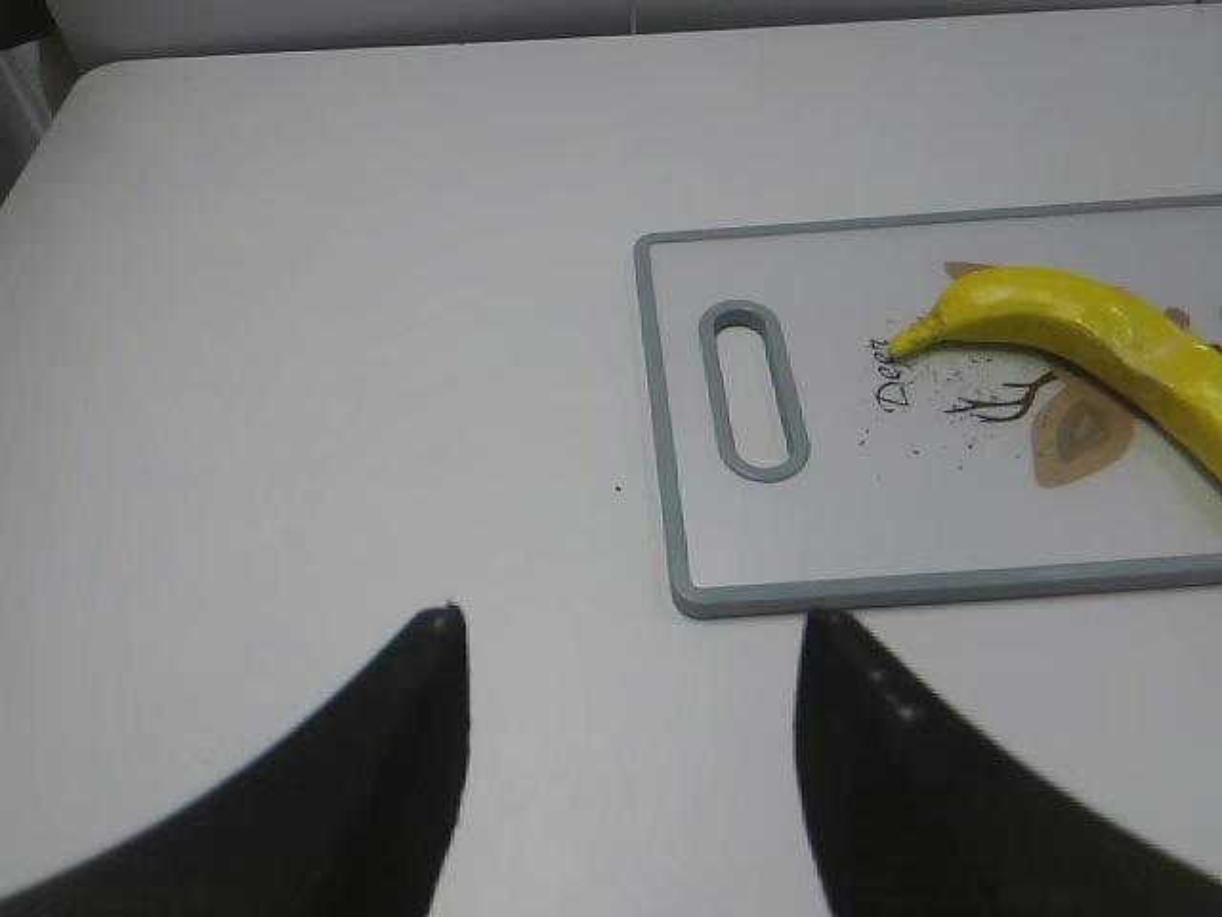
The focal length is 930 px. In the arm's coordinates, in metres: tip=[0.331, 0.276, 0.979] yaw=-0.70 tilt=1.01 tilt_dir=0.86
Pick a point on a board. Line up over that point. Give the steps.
Board: pixel (957, 472)
Spot straight below the gripper: below the picture
Offset right in the picture ≈ 0.146 m
Offset up in the picture ≈ 0.187 m
Picture right, in the arm's axes = (cos(yaw), sin(yaw)) = (cos(-0.70), sin(-0.70)) = (0.765, -0.644)
Picture up, in the arm's axes = (-sin(yaw), cos(yaw)) = (0.644, 0.765)
Move = offset right × picture right + offset up × picture up = 0.146 × (0.765, -0.644) + 0.187 × (0.644, 0.765) = (0.232, 0.049) m
New position = tip + move = (0.331, 0.276) + (0.232, 0.049) = (0.563, 0.325) m
Length of the move = √(0.232² + 0.049²) = 0.237 m
Lined up before the move (within 0.02 m)? 0.237 ≥ 0.02, so no
